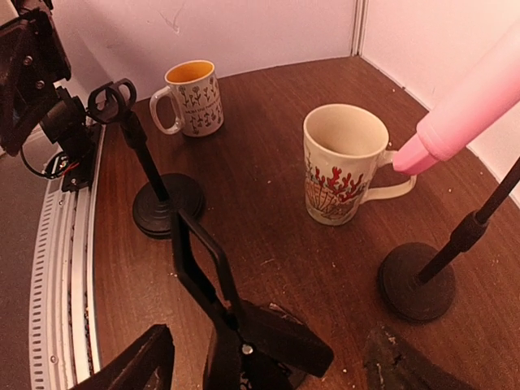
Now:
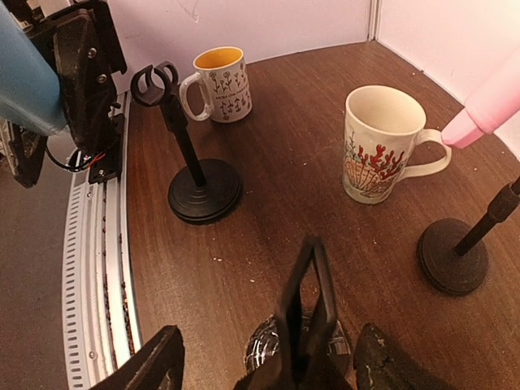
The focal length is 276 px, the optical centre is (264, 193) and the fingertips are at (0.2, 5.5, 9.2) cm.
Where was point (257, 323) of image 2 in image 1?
[207, 340]
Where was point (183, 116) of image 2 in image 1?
[142, 132]
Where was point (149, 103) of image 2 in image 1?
[104, 120]
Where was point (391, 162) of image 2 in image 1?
[349, 184]
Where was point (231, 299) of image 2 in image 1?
[184, 315]
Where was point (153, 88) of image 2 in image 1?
[113, 104]
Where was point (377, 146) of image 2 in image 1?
[333, 168]
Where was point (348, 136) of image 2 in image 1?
[306, 157]
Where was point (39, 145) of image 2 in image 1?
out of view
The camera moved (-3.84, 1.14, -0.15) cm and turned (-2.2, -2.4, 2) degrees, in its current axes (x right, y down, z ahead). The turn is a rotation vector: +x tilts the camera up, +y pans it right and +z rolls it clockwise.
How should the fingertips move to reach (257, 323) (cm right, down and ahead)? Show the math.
Same point in image 1: (207, 340)
Lens distortion: too large to triangulate
Depth by eye ≈ 28.7 cm
Right of the camera ≈ -0.8 cm
Down from the camera ≈ 14.7 cm
From the fingertips = (right, down, depth) - fingertips = (-0.8, 14.7, 28.7) - (0.2, 5.5, 9.2) = (-1.0, 9.2, 19.5) cm
Between the fingers? no
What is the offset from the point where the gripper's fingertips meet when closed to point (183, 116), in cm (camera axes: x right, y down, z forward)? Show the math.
Same point in image 1: (142, 132)
Lens distortion: too large to triangulate
Depth by eye ≈ 29.1 cm
Right of the camera ≈ -9.1 cm
Down from the camera ≈ -8.5 cm
From the fingertips = (right, down, depth) - fingertips = (-9.1, -8.5, 29.1) - (0.2, 5.5, 9.2) = (-9.3, -14.0, 19.9) cm
Between the fingers? no
